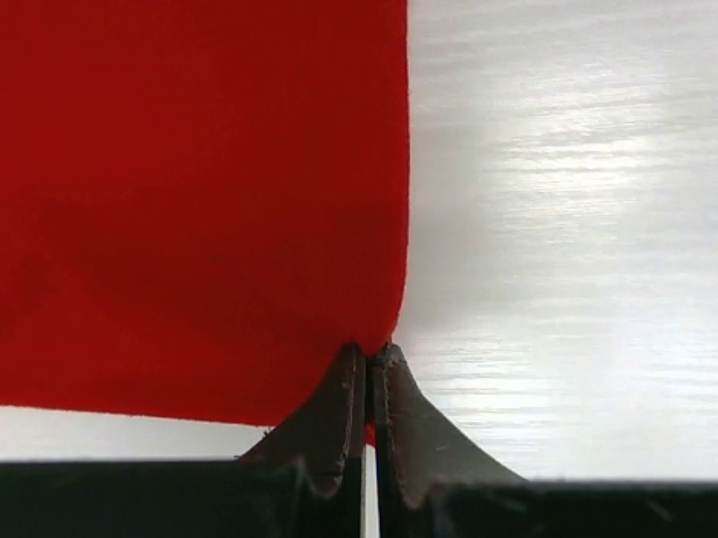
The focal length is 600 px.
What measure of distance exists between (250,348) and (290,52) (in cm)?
7.9

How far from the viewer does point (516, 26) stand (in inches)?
5.70

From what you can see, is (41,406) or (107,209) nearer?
(107,209)

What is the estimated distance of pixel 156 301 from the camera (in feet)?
0.552

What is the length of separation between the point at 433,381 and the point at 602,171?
74 millimetres

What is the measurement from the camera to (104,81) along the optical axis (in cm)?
15.5

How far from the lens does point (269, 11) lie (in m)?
0.146

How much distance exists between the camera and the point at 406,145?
15.3 centimetres

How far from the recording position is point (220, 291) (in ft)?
0.542

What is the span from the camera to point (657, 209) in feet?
0.504

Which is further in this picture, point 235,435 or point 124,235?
point 235,435

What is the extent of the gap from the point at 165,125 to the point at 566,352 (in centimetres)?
12.5

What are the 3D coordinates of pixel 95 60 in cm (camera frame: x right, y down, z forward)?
(-6.7, -5.3, 15.3)

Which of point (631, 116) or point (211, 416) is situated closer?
point (631, 116)

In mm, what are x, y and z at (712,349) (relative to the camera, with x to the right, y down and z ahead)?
(99, 23, 163)

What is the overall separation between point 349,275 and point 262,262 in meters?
0.024

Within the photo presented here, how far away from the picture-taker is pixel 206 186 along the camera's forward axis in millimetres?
159

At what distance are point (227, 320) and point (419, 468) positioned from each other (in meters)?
0.103

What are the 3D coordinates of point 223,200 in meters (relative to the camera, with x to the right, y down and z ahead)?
(-0.036, -0.018, 0.159)

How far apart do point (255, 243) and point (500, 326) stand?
2.83 inches

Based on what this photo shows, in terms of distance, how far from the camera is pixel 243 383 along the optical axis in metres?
0.170
